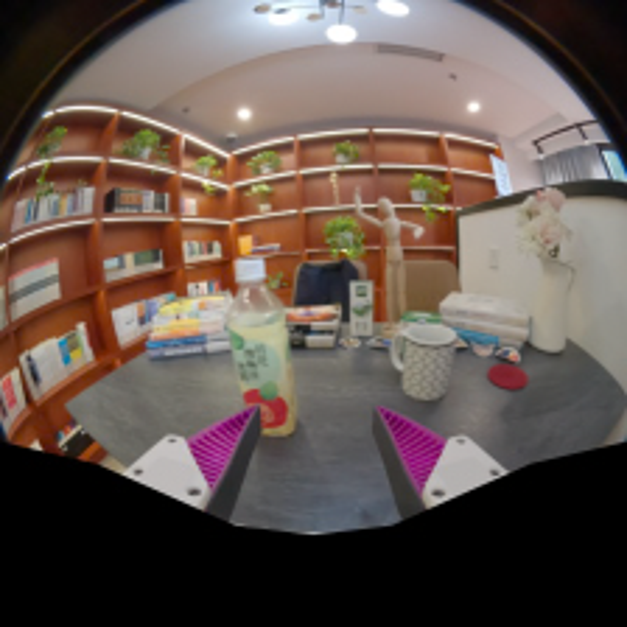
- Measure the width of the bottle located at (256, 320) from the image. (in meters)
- about 0.060 m
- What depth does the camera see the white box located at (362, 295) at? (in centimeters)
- about 56.6 cm
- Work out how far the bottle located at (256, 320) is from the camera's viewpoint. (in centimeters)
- about 23.3 cm
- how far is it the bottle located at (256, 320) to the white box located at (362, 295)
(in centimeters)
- about 37.5 cm
